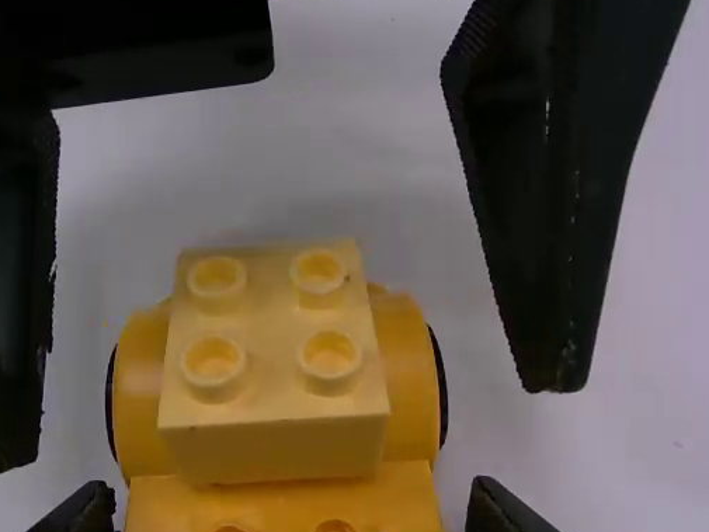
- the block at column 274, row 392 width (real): 3 centimeters.
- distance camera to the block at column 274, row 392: 8 centimeters.
